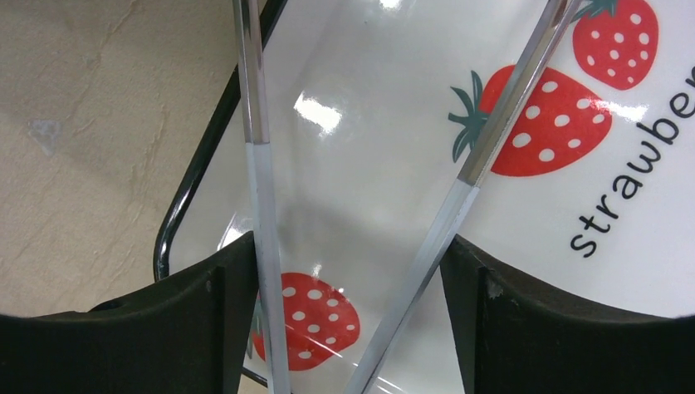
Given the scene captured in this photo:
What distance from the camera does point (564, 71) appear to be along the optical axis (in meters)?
0.142

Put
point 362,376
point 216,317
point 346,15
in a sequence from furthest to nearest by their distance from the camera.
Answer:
1. point 362,376
2. point 346,15
3. point 216,317

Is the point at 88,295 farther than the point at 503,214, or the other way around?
the point at 88,295

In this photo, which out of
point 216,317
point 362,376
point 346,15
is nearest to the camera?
point 216,317

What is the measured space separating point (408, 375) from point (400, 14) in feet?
0.526

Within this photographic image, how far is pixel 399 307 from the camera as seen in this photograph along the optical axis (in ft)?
0.536

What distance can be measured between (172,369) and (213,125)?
0.102 meters

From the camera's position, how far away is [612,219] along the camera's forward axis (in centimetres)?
14.9

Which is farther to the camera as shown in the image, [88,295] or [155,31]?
[88,295]

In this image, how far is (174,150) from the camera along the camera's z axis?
0.544 ft

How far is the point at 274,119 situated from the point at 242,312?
0.081 metres

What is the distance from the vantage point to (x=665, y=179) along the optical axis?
0.144 m

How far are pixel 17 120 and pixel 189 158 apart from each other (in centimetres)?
8.6

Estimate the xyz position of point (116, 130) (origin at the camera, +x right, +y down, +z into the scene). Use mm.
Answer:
(-107, -31, 167)

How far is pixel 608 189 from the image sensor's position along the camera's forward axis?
0.147 meters

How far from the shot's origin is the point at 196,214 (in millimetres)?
168

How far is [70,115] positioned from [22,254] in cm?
7.7

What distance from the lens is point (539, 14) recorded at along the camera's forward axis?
14.0cm

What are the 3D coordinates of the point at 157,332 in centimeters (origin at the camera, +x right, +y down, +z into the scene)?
(-3.7, 2.6, 6.9)

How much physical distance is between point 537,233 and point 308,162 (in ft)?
0.342

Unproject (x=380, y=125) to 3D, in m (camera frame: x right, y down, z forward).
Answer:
(0.014, -0.030, 0.153)

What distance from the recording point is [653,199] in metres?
0.146

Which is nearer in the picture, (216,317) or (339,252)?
(216,317)
